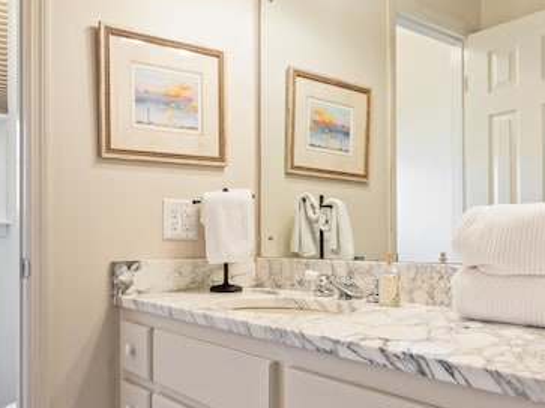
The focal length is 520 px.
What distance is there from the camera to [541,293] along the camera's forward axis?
96 cm

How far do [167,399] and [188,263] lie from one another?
0.52 m

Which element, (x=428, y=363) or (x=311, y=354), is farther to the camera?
(x=311, y=354)

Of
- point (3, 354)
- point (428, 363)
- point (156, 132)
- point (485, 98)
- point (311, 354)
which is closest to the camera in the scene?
point (428, 363)

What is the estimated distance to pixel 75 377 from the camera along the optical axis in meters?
1.47

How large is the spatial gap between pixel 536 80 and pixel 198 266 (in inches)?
42.7

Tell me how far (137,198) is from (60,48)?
50cm

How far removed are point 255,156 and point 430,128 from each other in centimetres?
67

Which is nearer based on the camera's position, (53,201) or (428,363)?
(428,363)

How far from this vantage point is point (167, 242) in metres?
1.68

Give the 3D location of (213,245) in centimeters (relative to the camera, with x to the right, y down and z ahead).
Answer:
(-19, 13, 164)

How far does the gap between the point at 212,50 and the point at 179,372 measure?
1108mm

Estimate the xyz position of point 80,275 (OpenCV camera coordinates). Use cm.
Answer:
(-58, 21, 149)

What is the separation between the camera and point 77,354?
4.84 ft

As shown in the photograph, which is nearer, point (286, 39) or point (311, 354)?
point (311, 354)

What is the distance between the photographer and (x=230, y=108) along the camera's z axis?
1.86 metres

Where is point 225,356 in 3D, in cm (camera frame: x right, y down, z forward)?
(-10, 33, 110)

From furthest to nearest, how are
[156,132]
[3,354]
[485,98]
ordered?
1. [3,354]
2. [156,132]
3. [485,98]

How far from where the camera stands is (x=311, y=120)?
1807 mm

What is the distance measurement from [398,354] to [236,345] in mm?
428

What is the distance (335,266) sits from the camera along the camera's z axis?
164 centimetres

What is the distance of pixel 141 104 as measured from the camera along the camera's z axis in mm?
1645

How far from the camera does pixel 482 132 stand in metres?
1.34
